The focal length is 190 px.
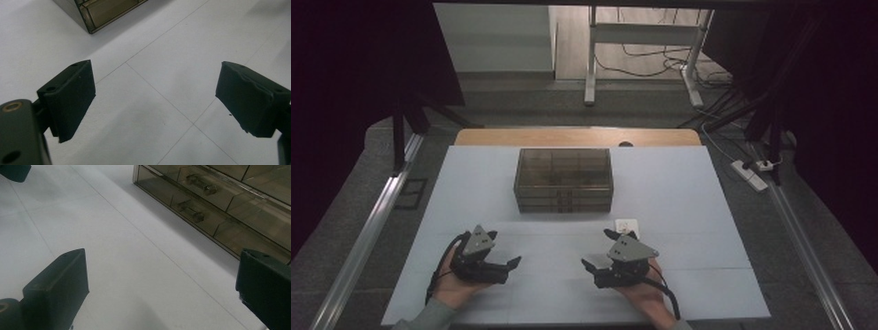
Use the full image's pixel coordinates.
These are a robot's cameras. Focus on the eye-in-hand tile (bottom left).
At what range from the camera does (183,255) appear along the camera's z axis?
0.199 metres

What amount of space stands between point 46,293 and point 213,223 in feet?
0.619

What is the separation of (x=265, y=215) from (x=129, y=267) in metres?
0.130

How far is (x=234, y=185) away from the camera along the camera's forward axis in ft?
0.593

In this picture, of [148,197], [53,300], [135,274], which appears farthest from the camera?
[148,197]

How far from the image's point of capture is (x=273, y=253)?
17.4cm

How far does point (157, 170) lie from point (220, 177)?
8.9cm

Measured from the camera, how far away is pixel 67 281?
75 millimetres

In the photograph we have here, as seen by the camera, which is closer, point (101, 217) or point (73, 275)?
point (73, 275)

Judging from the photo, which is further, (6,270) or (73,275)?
(6,270)

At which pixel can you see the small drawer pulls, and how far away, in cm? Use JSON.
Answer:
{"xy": [204, 186], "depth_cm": 20.4}

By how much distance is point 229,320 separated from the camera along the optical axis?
153mm

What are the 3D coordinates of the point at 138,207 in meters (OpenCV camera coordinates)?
(-0.009, -0.051, 0.251)

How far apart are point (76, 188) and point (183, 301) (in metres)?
0.206

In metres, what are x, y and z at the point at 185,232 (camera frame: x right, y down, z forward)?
(0.047, -0.017, 0.226)

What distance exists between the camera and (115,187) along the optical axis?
280 millimetres

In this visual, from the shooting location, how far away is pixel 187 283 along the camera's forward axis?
17.4 cm

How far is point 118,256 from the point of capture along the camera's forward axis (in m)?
0.186
